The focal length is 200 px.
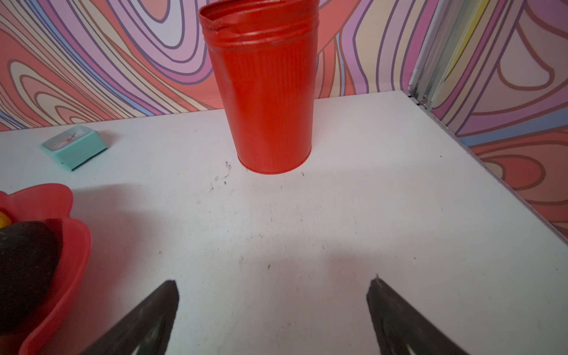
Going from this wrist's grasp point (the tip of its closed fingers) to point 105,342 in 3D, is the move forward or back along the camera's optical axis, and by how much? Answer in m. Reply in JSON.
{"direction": "back", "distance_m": 0.034}

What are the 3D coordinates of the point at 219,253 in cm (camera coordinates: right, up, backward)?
(-5.0, -6.8, -18.6)

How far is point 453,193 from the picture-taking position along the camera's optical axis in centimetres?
20.5

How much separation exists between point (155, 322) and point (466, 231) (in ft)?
0.79

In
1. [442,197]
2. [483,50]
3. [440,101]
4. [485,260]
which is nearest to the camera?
[485,260]

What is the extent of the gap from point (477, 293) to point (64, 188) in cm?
36.0

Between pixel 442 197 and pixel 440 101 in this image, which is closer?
pixel 442 197

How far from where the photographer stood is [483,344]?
12.8 cm

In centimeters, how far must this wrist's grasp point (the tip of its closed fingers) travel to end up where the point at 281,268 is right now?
8.2

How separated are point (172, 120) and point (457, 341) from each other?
0.43 metres

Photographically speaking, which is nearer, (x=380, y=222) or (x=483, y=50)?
(x=380, y=222)

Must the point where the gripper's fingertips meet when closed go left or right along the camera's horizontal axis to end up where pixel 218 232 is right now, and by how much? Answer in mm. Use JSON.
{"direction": "left", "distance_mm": 55}

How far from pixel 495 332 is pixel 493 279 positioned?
1.43 inches

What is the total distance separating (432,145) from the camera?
255 mm

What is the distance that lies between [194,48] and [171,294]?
0.38 metres

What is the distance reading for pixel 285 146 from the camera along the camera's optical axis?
226 millimetres

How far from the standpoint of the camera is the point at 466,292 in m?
0.15

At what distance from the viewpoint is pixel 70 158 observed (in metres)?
0.28

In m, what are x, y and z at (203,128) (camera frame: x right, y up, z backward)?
(-0.120, 0.077, -0.339)

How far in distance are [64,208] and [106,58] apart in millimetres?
310

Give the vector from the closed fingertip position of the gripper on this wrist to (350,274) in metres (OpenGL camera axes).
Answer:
(0.063, -0.025, -0.068)

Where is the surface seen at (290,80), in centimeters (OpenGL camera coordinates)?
(1.5, 8.2, -18.2)

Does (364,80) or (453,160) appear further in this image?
(364,80)

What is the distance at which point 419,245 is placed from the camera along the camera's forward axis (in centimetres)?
17.3

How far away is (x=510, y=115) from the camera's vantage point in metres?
0.25

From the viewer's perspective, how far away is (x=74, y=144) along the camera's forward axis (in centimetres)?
28.6

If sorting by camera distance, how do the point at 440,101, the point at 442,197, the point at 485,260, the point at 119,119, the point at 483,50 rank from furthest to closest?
1. the point at 119,119
2. the point at 440,101
3. the point at 483,50
4. the point at 442,197
5. the point at 485,260
